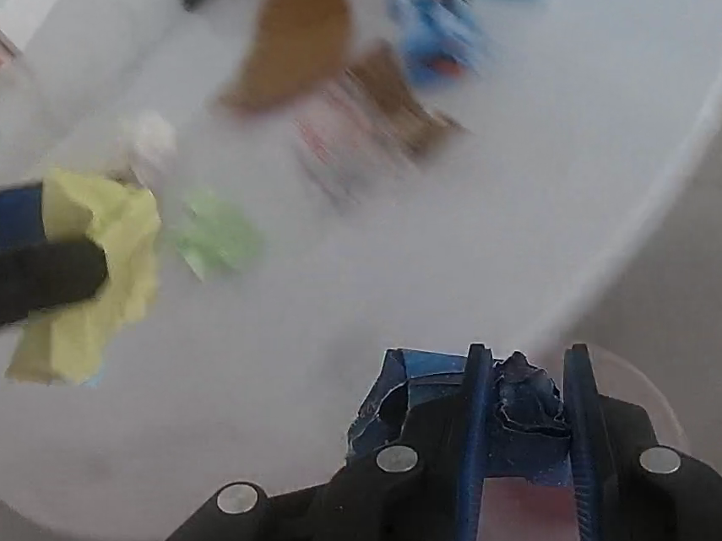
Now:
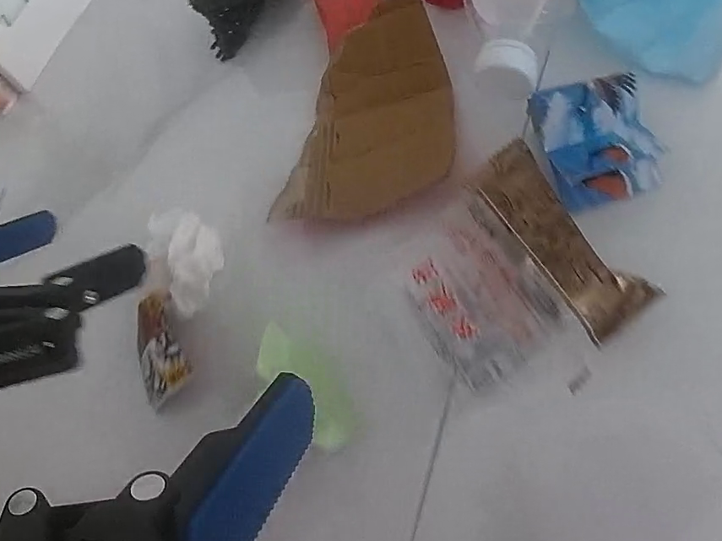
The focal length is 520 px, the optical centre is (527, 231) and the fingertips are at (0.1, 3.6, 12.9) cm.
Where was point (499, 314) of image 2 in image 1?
[351, 149]
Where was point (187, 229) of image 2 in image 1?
[149, 123]
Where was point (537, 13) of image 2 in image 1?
out of view
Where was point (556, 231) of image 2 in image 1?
[391, 88]
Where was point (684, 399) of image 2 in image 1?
[483, 211]
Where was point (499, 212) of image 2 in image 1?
[357, 81]
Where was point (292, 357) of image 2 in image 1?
[216, 205]
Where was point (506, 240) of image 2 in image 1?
[362, 101]
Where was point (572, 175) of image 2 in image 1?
[413, 56]
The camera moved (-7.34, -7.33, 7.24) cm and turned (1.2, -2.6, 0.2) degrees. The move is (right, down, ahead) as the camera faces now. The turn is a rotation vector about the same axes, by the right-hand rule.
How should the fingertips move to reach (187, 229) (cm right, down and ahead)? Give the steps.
Match in image 1: (149, 123)
Lens distortion: too large to triangulate
Depth by eye ≈ 24.3 cm
Right of the camera ≈ -18.9 cm
Down from the camera ≈ -0.1 cm
Offset = (right, down, depth) − fingertips = (-18.9, -0.1, 24.3) − (0.1, 3.6, 12.9) = (-19.0, -3.7, 11.4) cm
Between the fingers? no
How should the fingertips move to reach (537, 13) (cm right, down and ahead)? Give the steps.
Match in image 1: out of view, so can't triangulate
Depth by eye ≈ 25.1 cm
Right of the camera ≈ 0.5 cm
Down from the camera ≈ -11.3 cm
Offset = (right, down, depth) − fingertips = (0.5, -11.3, 25.1) − (0.1, 3.6, 12.9) = (0.4, -14.9, 12.2) cm
Between the fingers? no
